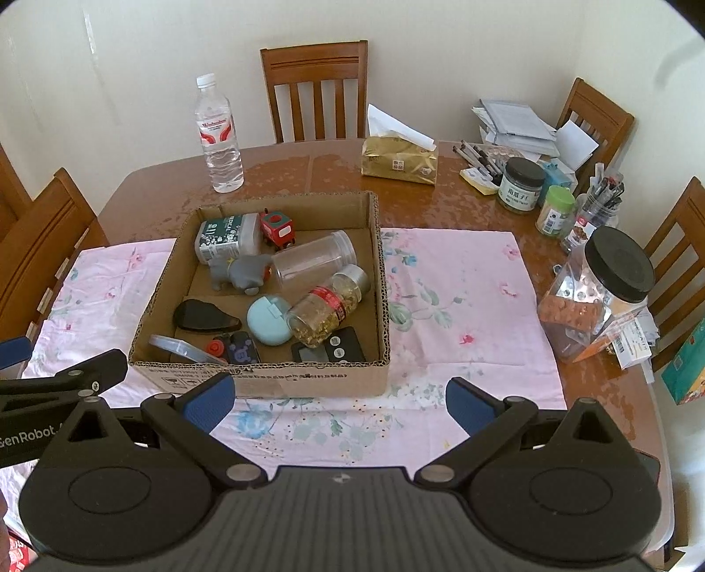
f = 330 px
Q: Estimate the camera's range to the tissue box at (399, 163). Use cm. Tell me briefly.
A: About 51.1 centimeters from the camera.
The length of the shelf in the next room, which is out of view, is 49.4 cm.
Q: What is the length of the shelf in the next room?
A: 49.4 cm
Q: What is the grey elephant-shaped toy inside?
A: The grey elephant-shaped toy is in the open cardboard box.
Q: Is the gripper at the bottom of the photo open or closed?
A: The gripper is open, with its two fingers spread wide apart.
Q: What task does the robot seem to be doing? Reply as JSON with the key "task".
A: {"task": "picking items out of or placing items into an open container on a table"}
